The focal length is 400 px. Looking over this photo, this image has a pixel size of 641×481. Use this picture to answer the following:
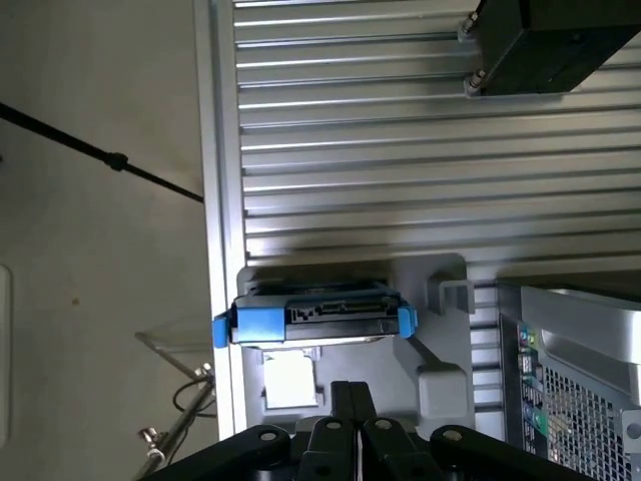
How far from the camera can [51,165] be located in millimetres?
1232

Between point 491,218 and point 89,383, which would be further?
point 89,383

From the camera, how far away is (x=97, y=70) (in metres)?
1.23

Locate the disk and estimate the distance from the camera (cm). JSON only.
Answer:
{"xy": [315, 321], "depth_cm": 22.3}

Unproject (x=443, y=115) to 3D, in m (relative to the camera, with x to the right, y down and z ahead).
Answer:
(0.118, -0.124, 0.375)

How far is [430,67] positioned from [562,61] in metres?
0.11

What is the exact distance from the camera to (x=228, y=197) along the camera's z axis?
0.38 meters

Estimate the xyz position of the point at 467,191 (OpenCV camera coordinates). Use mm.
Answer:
(141, -51, 377)

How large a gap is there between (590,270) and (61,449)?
150.5cm

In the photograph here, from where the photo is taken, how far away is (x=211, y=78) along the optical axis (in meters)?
0.38

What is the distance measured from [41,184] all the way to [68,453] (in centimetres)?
85.2

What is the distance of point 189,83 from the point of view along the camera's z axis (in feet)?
3.99

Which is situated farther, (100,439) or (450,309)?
(100,439)

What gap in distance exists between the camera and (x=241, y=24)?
37.7cm

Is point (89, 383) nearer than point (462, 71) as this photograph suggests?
No

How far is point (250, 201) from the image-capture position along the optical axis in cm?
37.7

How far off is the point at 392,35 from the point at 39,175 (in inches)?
50.60

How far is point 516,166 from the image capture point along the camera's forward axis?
377 millimetres
